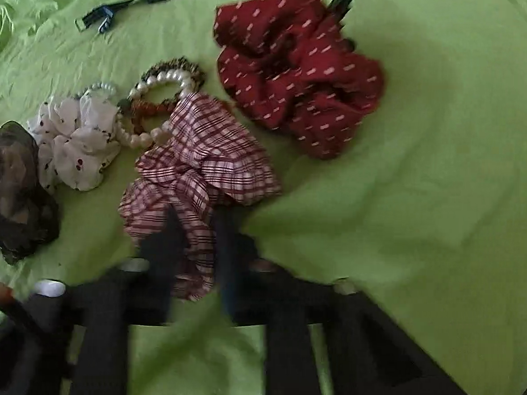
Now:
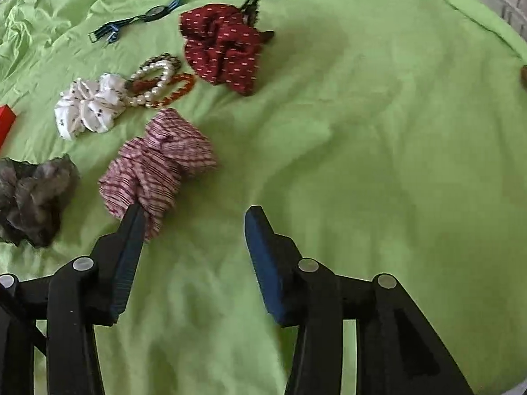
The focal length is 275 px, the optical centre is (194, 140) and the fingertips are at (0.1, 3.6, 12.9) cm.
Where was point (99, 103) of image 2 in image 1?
[78, 147]
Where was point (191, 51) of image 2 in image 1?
[233, 70]
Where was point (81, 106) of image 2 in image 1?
[54, 146]
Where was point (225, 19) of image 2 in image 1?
[311, 30]
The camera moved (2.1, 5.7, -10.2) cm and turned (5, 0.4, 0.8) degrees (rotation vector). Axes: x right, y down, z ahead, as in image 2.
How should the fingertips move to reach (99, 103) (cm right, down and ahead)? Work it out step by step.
Match in image 1: (78, 147)
Lens distortion: small
Corrected for the turn = (78, 147) rotated by (-5, -0.4, -0.8) degrees = (75, 173)
Shift in y = 173 − 103 = 70 px
Pixels from centre = 173 − 140 = 33 px
Depth = (focal length × move down − pixels from centre × move ahead) / shift = (275 × 5.7 − 33 × (-10.2)) / 70 = (1567.5 − (-336.6)) / 70 = 1904.1 / 70 = 27.2 cm
Right of the camera ≈ -10.0 cm
Down from the camera ≈ -3.8 cm
Offset = (right, down, depth) − fingertips = (-10.0, -3.8, 27.2) − (0.1, 3.6, 12.9) = (-10.1, -7.4, 14.3) cm
Is that point where the fingertips would close? no
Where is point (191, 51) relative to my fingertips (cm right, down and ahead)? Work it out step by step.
Match in image 1: (233, 70)
Lens distortion: small
Corrected for the turn = (233, 70) rotated by (-5, -0.4, -0.8) degrees = (230, 95)
Shift in y = 95 − 51 = 44 px
Pixels from centre = 95 − 140 = -45 px
Depth = (focal length × move down − pixels from centre × move ahead) / shift = (275 × 5.7 − (-45) × (-10.2)) / 44 = (1567.5 − 459) / 44 = 1108.5 / 44 = 25.2 cm
Right of the camera ≈ -0.3 cm
Down from the camera ≈ -8.5 cm
Offset = (right, down, depth) − fingertips = (-0.3, -8.5, 25.2) − (0.1, 3.6, 12.9) = (-0.4, -12.1, 12.3) cm
Is that point where the fingertips would close? no
